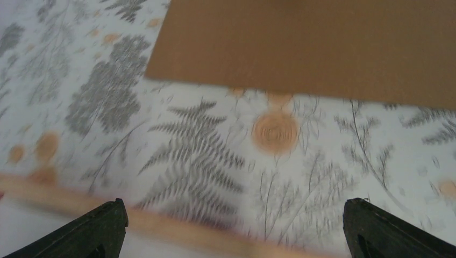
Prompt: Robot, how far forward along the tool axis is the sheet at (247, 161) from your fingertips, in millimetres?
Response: About 98 mm.

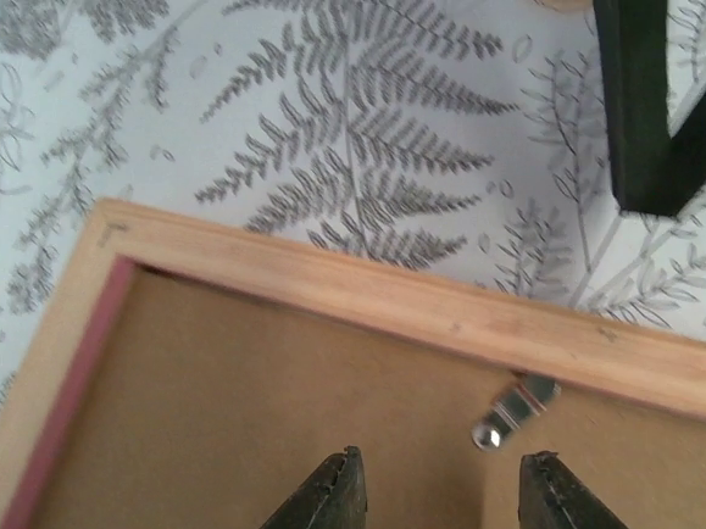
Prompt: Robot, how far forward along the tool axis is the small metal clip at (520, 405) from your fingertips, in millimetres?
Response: About 25 mm.

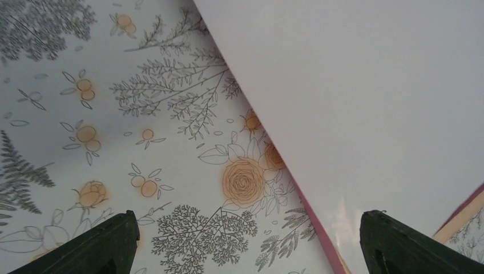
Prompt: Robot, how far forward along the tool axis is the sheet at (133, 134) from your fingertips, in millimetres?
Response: About 101 mm.

